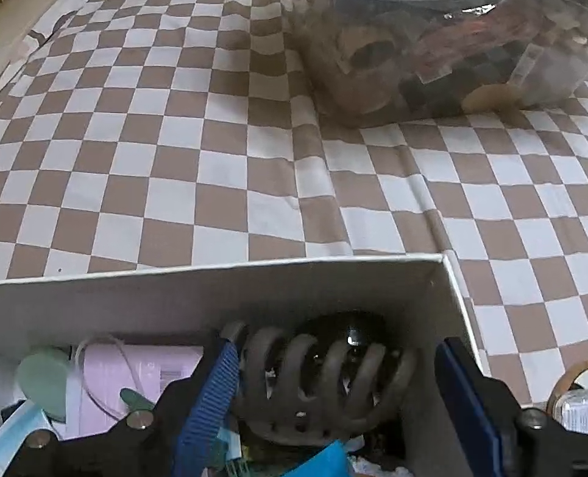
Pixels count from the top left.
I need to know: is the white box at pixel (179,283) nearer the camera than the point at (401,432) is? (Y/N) Y
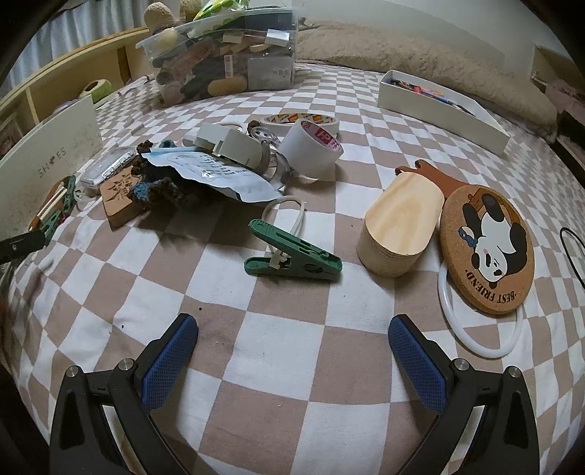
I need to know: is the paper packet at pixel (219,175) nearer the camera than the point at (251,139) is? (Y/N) Y
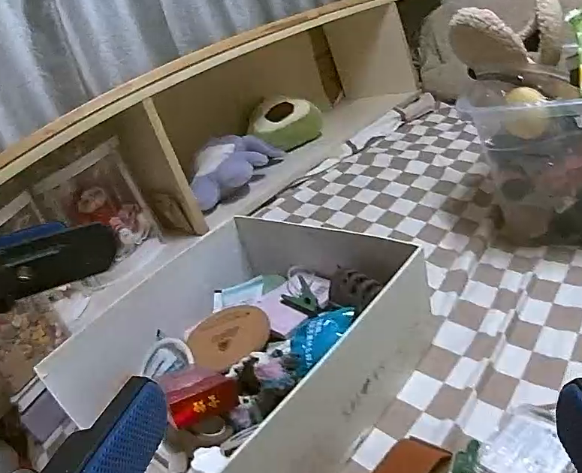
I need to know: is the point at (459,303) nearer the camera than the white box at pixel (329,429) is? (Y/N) N
